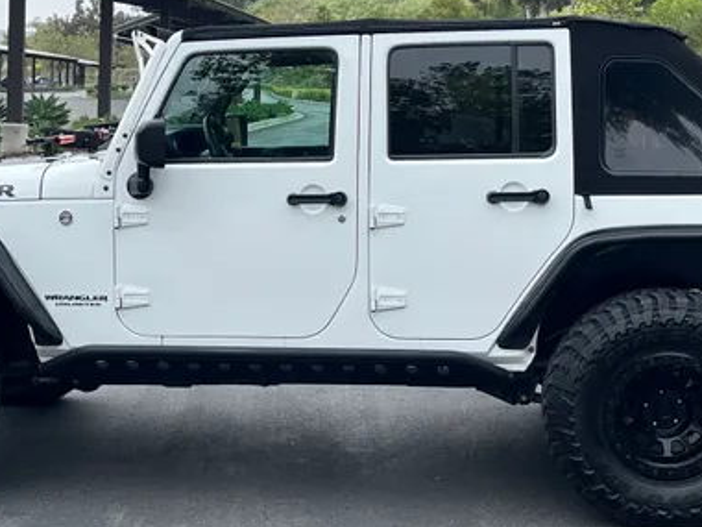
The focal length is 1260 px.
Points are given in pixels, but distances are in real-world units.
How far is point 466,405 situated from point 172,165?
109 inches

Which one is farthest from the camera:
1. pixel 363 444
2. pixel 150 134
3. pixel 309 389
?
pixel 309 389

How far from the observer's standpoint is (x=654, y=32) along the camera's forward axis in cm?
529

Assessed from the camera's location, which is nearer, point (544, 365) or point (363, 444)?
point (544, 365)

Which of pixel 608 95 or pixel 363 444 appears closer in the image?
pixel 608 95

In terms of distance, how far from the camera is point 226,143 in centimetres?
531

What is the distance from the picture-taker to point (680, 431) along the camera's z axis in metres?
5.24

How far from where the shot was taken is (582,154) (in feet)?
16.9

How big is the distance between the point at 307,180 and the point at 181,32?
0.88m

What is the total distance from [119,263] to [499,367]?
1.64 metres

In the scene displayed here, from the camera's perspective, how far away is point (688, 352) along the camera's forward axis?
509cm

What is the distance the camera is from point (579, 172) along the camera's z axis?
515cm

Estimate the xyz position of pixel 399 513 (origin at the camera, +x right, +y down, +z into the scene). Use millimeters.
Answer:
(205, 1051, 5394)

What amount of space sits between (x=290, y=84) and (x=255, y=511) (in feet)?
5.94

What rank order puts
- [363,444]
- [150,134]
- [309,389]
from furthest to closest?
[309,389] > [363,444] > [150,134]

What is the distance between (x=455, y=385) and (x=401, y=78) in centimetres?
130

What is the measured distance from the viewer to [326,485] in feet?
18.9

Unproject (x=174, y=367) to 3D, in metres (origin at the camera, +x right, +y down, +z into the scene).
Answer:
(-0.75, 0.44, 5.35)

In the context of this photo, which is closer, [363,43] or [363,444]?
[363,43]

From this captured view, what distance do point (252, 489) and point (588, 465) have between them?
1517 mm

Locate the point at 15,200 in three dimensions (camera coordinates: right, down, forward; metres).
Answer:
(-1.43, -0.27, 5.33)

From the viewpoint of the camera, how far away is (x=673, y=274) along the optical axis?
18.1 ft

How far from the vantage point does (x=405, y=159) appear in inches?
204
